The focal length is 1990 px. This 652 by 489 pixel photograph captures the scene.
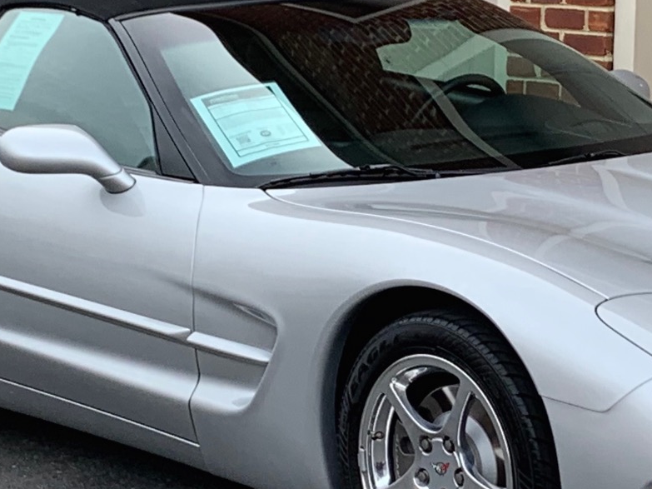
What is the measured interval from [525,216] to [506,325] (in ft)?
1.53

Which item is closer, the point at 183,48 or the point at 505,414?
the point at 505,414

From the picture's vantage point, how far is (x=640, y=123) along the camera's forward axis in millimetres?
5219

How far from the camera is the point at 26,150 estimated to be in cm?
465

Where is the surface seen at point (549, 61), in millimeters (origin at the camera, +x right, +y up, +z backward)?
(602, 495, -5361)

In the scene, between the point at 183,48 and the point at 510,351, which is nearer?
the point at 510,351

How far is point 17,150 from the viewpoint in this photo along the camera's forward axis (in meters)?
4.65

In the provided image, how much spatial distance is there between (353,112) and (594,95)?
31.9 inches

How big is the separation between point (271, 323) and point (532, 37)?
147 centimetres

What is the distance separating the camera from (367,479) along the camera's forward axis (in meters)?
4.22

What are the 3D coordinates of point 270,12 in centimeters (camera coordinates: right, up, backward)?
(-14, 59, -511)

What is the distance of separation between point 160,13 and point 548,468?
182cm

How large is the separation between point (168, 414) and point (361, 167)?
0.73 m

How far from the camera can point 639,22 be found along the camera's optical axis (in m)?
7.60

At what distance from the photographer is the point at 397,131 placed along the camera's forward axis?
4.81 meters

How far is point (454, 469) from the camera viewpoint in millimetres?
4050

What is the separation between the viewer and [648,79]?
7661 mm

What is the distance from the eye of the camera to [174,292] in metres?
4.59

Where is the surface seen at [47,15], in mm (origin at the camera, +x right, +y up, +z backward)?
(-734, 606, -5352)

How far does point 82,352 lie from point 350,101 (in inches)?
35.0
